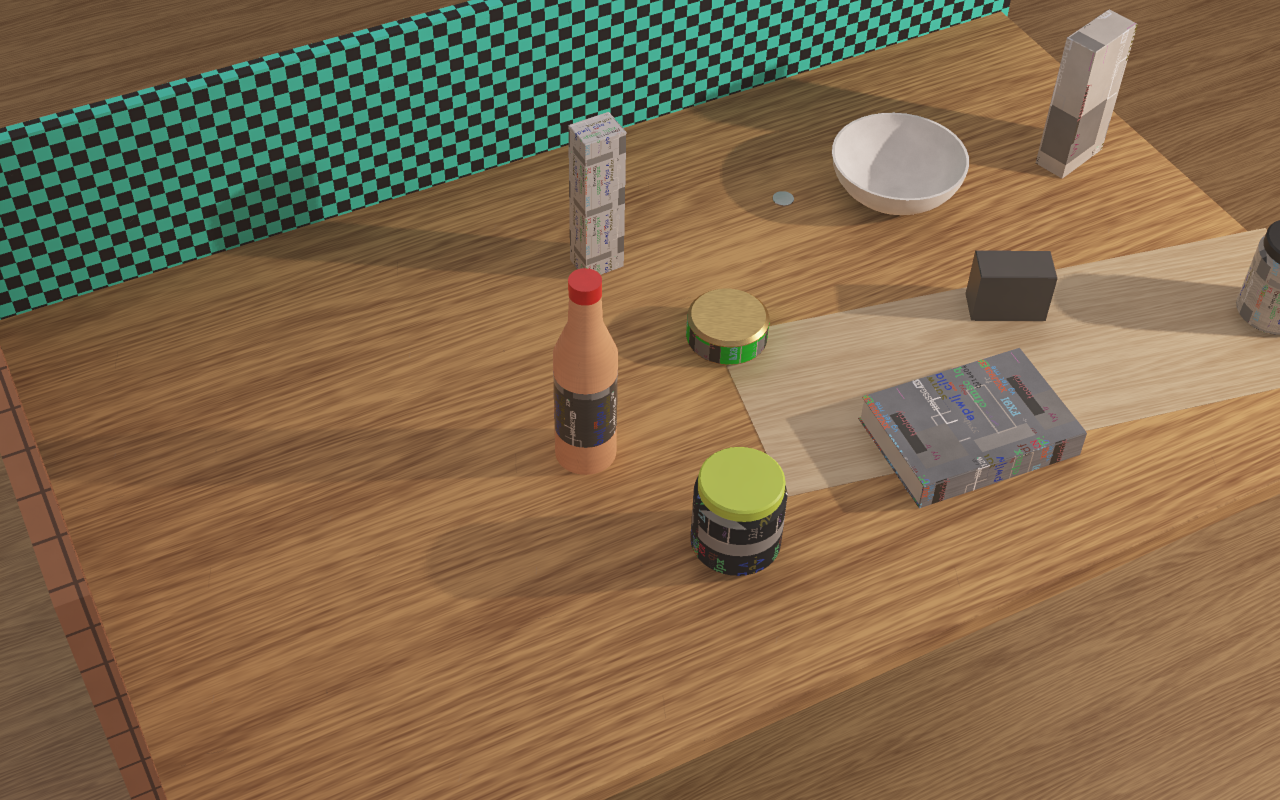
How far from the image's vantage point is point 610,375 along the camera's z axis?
1.54 metres

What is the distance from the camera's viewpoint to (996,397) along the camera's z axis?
5.455ft

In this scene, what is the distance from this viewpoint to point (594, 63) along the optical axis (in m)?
1.90

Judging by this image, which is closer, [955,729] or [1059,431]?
[1059,431]

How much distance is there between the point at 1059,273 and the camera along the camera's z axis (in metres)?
1.83

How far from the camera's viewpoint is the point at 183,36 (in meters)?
3.67

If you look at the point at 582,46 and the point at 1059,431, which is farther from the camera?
the point at 582,46

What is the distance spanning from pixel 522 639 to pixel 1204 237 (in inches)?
36.19

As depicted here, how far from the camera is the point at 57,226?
1707mm

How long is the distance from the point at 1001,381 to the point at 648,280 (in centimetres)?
39.3

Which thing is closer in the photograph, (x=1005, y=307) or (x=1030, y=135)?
(x=1005, y=307)

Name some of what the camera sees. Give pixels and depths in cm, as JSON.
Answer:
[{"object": "coin", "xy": [783, 198], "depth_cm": 190.7}, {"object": "can", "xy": [727, 326], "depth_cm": 171.9}]

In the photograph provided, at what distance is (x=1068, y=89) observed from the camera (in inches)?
73.52

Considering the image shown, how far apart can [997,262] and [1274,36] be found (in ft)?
7.76

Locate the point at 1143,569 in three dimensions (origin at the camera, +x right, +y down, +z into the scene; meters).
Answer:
(0.822, 0.277, 2.745)

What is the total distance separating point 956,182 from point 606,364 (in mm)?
569

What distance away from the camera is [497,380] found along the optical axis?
1710 mm

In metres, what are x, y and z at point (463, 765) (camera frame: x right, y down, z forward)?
(-0.148, 0.307, 1.411)
